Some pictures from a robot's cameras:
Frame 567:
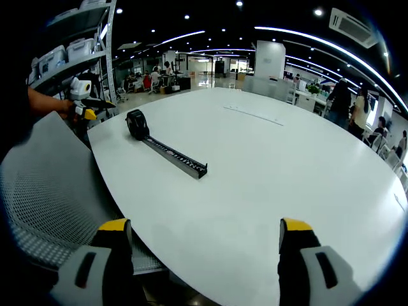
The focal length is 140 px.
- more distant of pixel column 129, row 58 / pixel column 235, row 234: pixel column 129, row 58
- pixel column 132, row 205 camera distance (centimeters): 20.2
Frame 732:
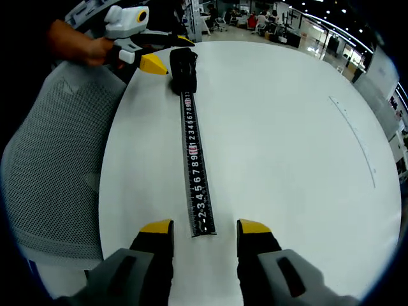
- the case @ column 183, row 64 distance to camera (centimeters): 19.6
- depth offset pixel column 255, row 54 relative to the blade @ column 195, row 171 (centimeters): 18.6
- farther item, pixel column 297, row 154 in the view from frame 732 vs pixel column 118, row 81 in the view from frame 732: pixel column 118, row 81 in the view from frame 732
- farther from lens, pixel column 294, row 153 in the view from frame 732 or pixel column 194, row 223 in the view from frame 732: pixel column 294, row 153 in the view from frame 732
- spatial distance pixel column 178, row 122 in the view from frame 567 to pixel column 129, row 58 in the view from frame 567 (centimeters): 678.3
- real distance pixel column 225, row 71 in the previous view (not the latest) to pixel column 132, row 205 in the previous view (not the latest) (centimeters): 637.8
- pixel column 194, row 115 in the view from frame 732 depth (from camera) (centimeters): 20.0
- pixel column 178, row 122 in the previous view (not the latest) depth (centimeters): 46.9
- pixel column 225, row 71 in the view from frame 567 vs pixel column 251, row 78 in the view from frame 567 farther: pixel column 225, row 71 in the view from frame 567
